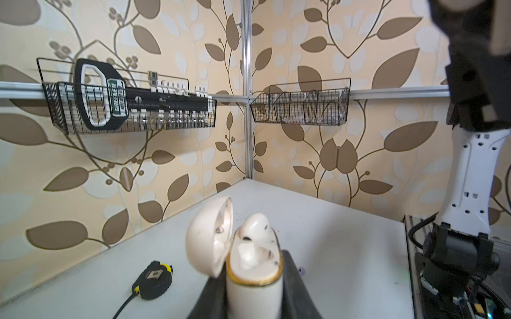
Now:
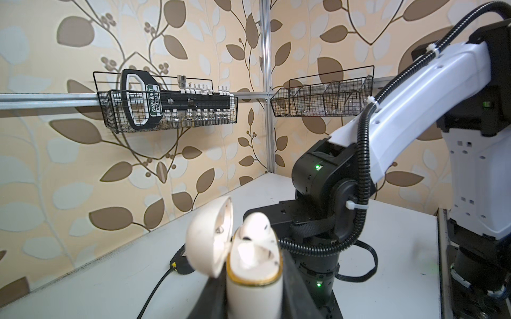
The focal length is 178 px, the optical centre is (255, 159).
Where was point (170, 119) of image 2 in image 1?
[137, 120]
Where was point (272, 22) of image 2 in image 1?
[253, 25]
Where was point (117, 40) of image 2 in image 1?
[72, 24]
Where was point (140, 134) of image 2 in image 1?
[100, 136]
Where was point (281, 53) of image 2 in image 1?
[261, 57]
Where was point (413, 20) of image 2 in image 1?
[386, 39]
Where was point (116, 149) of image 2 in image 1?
[68, 152]
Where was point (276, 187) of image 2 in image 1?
[255, 193]
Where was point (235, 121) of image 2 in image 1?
[212, 125]
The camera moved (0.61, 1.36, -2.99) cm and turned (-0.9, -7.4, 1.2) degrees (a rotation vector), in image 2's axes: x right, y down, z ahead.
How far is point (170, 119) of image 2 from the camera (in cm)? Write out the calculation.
In image 1: (137, 120)
Lens distortion: small
Without the rotation = (137, 120) rotated by (0.9, 7.4, -1.2) degrees = (167, 122)
Disparity in x = 167 - 170 = -3 px, too small to triangulate
Depth ≈ 49.3 cm
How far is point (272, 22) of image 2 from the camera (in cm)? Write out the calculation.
In image 1: (253, 25)
Lens distortion: small, but non-square pixels can throw off triangulation
Depth ≈ 88.9 cm
